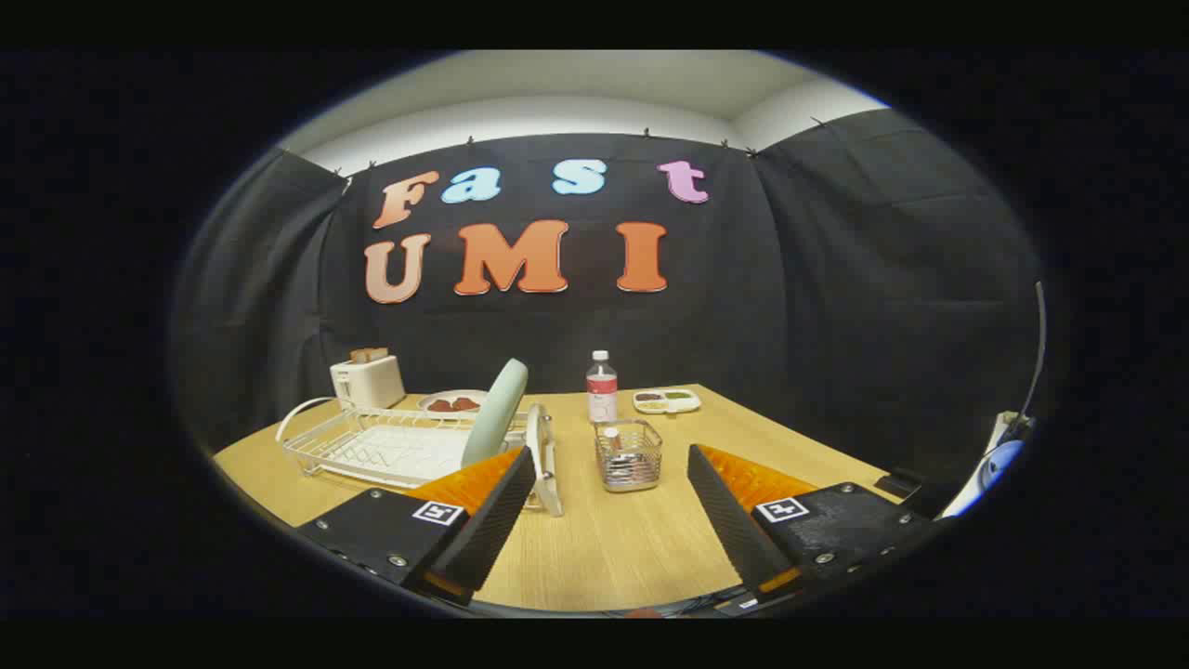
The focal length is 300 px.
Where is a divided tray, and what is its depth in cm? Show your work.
Position in the image: (666, 400)
Endpoints: (633, 400), (699, 400)
Apparent size = 699 - 633 = 66 px
Actual size: about 15.7 cm
Depth = focal length * actual size / apparent size = 300 * 15.7 / 66 = 71.4 cm
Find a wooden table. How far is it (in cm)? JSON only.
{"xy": [604, 548], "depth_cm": 23.9}
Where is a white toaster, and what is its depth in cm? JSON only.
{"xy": [368, 379], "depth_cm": 54.4}
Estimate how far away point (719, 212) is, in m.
0.85
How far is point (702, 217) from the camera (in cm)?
84.7
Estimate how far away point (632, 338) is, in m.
0.86
